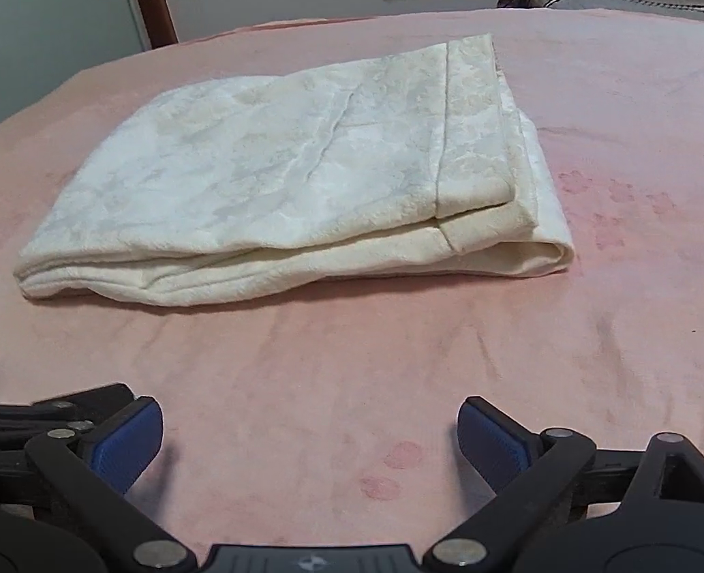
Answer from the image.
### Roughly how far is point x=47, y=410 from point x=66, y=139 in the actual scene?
The 3D distance between point x=47, y=410 and point x=66, y=139 comes to 411 mm.

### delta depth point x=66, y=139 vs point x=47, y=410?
With point x=47, y=410 set to zero depth, point x=66, y=139 sits at 309 mm.

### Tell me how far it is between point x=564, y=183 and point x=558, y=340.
A string stretched from point x=564, y=183 to point x=558, y=340 would measure 117 mm.

